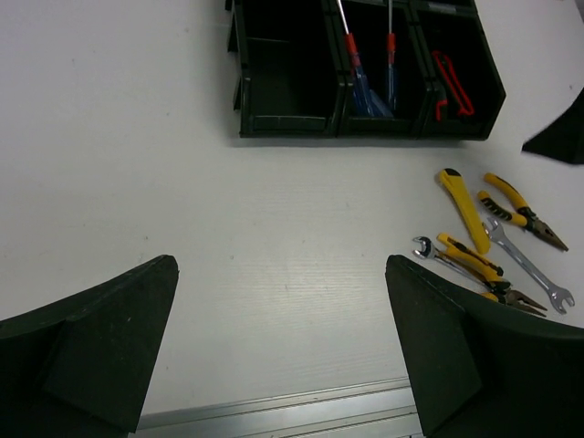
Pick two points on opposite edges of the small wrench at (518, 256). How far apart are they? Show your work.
True size ≈ 14.2 cm
Edges: (491, 229), (562, 300)
Size in the image = √((562 - 491)² + (300 - 229)²) = 100 px
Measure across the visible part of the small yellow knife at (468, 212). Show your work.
True size ≈ 12.2 cm
Edges: (446, 169), (488, 249)
Size in the image = √((488 - 446)² + (249 - 169)²) = 90 px
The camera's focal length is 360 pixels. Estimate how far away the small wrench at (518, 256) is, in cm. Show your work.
Depth = focal length · true size / size in the image = 360 · 14.2 / 100 = 51.1 cm
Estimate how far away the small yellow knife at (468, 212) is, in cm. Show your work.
Depth = focal length · true size / size in the image = 360 · 12.2 / 90 = 48.8 cm
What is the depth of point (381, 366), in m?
0.398
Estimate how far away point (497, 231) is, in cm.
49.5
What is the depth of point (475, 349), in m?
0.078
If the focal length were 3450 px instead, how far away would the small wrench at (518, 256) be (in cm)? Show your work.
Depth = focal length · true size / size in the image = 3450 · 14.2 / 100 = 489.9 cm
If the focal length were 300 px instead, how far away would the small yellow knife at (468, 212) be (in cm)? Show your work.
Depth = focal length · true size / size in the image = 300 · 12.2 / 90 = 40.7 cm
